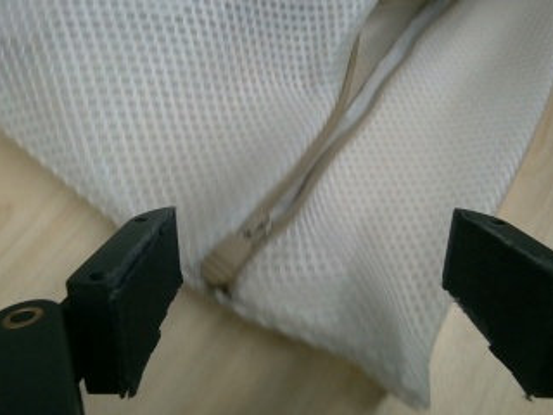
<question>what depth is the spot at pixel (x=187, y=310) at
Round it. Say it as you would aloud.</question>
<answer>Thirteen centimetres.</answer>
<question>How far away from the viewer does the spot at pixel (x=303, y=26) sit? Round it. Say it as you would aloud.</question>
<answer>Sixteen centimetres.</answer>
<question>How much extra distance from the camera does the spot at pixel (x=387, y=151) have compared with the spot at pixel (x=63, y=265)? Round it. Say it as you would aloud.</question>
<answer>Three centimetres.</answer>
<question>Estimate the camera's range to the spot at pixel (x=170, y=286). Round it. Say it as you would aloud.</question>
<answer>Eight centimetres.</answer>
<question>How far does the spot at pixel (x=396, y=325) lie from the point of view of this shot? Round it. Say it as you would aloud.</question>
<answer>Thirteen centimetres.</answer>
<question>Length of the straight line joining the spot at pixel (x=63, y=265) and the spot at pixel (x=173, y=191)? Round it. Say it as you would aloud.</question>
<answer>Five centimetres.</answer>
